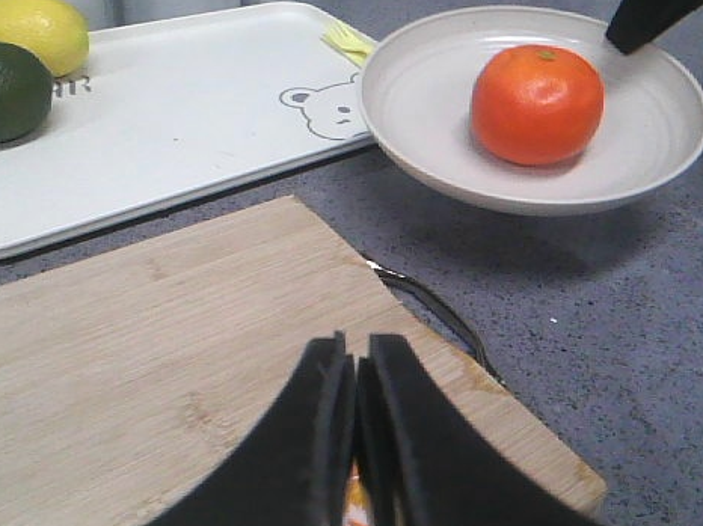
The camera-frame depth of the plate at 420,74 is 47.4 cm.
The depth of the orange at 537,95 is 39.6 cm.
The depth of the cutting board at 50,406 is 30.8 cm.
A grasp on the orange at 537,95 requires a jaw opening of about 7.1 cm.
